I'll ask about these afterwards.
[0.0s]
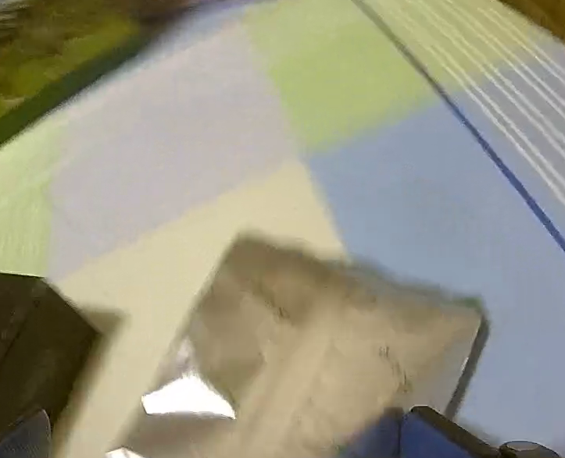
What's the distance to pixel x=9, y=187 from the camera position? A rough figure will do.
The camera is 364 mm from pixel x=9, y=187.
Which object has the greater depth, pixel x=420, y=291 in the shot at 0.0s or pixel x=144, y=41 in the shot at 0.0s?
Pixel x=144, y=41 in the shot at 0.0s is more distant.
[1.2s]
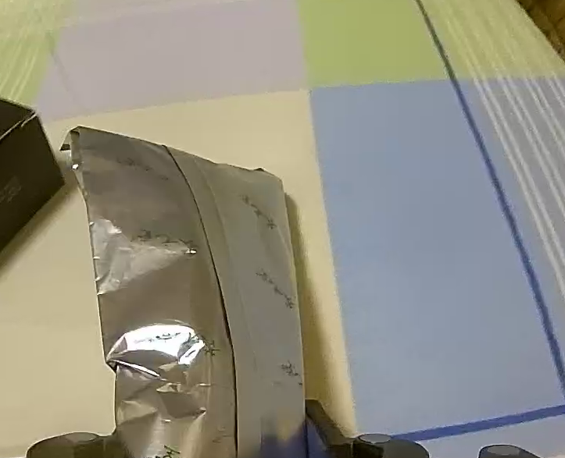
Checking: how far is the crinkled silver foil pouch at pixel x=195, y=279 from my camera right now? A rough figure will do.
It's roughly 124 mm from the lens.
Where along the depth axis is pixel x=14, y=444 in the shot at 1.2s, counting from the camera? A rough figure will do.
It's roughly 175 mm from the lens.
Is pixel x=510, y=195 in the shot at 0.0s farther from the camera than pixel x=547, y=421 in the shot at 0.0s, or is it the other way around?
My answer is pixel x=510, y=195 in the shot at 0.0s.
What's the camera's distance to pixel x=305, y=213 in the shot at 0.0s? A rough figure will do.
I'd estimate 259 mm.
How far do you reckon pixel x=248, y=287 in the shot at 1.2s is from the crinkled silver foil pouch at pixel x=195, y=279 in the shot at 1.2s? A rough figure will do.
Close to 15 mm.
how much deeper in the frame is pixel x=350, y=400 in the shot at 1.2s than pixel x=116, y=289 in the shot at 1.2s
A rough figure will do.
Pixel x=350, y=400 in the shot at 1.2s is farther by 64 mm.
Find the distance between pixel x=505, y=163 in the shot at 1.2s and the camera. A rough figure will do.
The depth is 251 mm.
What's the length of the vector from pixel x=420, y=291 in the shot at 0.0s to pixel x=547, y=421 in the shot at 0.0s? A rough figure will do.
Looks like 69 mm.
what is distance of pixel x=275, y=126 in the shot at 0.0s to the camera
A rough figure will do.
Approximately 305 mm.
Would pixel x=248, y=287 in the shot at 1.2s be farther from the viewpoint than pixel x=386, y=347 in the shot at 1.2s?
no
